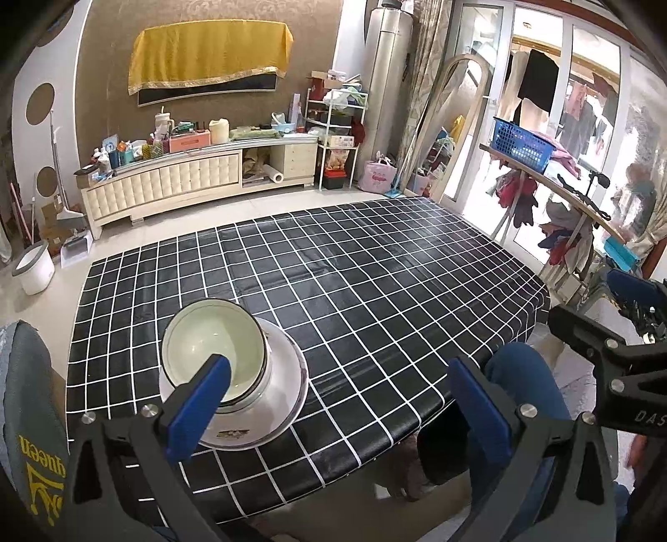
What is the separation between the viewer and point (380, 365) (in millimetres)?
359

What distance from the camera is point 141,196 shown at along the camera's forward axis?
1204 millimetres

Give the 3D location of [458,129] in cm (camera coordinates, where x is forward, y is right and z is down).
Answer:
(235.3, 141.5, -175.0)

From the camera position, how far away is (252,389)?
0.200m

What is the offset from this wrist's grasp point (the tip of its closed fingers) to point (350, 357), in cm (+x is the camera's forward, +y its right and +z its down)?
(23.2, 2.1, 8.0)

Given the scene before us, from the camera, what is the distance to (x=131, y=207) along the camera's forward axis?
119.7cm

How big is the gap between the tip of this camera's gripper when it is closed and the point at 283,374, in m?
0.172

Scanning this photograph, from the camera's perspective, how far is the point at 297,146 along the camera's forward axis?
1.677 metres

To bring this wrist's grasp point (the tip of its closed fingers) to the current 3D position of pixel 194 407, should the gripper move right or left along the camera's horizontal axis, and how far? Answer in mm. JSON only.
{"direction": "left", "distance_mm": 53}

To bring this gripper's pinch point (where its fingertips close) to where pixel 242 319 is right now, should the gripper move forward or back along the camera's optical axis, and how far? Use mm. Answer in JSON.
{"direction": "forward", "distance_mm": 100}

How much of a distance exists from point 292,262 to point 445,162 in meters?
2.672

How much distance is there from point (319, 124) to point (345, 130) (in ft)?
0.689

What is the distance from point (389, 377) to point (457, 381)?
0.264 meters

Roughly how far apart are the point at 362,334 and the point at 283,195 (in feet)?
5.322

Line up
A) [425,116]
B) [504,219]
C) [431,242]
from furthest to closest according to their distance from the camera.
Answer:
[425,116] → [504,219] → [431,242]

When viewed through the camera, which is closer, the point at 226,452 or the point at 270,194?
the point at 226,452

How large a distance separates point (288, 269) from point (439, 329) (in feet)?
1.007

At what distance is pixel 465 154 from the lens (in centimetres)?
177.1

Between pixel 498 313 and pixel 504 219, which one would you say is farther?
pixel 504 219

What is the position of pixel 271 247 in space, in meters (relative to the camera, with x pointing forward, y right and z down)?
(0.543, -0.143, -0.071)

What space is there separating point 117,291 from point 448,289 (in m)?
0.695

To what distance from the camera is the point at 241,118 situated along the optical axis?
1.535 m

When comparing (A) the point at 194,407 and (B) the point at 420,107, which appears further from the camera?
(B) the point at 420,107

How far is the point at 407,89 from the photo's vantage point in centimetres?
170.4

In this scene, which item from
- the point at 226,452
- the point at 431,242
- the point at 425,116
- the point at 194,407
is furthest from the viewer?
the point at 425,116

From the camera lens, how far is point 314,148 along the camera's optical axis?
176.0cm

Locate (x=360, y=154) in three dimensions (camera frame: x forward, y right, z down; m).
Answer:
(1.986, 0.201, -1.062)
